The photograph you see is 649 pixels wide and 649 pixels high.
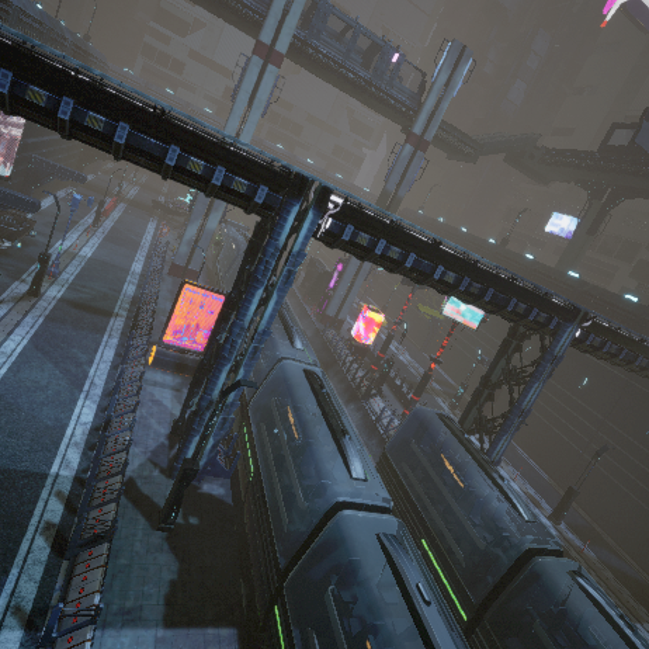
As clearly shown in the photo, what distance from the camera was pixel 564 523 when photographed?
88.5 ft

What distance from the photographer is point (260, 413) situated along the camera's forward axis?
1983 centimetres

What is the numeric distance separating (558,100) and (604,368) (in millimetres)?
57112

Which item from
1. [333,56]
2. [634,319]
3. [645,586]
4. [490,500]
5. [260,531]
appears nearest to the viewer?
[260,531]

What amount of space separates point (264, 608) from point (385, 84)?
3729 cm

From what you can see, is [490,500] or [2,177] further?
[2,177]

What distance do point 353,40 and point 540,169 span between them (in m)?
24.4

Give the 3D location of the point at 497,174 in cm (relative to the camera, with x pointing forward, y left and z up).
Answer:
(7157, -2910, 2505)

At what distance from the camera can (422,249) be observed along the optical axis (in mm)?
15999

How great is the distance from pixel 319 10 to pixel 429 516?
35.3 metres

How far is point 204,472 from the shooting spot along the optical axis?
1759 cm

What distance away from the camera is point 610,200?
37854 mm

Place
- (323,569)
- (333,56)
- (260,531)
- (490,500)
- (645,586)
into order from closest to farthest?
(323,569) → (260,531) → (490,500) → (645,586) → (333,56)

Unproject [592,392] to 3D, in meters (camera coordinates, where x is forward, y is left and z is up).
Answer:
(31.36, -19.45, -4.86)

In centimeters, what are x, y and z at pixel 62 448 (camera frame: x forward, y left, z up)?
(1670, 903, -426)

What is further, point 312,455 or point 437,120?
point 437,120

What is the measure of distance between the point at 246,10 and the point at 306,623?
122ft

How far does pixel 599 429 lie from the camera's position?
3028 centimetres

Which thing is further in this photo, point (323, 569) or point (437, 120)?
point (437, 120)

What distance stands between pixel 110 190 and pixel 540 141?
63.4 m

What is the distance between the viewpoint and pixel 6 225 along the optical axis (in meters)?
28.4

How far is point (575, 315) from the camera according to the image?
764 inches

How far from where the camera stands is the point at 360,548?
12.5 metres
